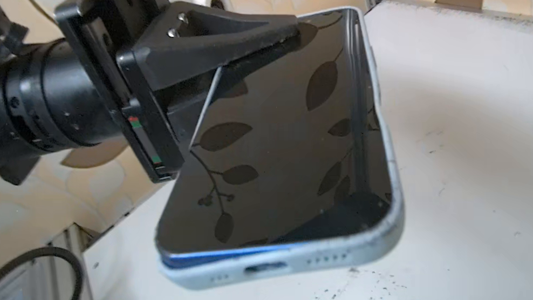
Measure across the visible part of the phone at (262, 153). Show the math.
True span ≈ 7.2 cm
Endpoints: (180, 171), (386, 128)
Apparent span = √((386 - 180)² + (171 - 128)²) = 210 px
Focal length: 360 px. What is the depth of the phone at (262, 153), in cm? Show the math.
Distance from the camera = focal length · true span / apparent span = 360 · 7.2 / 210 = 12.3 cm
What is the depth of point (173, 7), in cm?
20.8
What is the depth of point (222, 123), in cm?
14.5
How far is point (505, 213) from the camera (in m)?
0.361
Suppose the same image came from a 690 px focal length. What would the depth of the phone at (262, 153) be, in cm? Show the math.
Distance from the camera = focal length · true span / apparent span = 690 · 7.2 / 210 = 23.7 cm
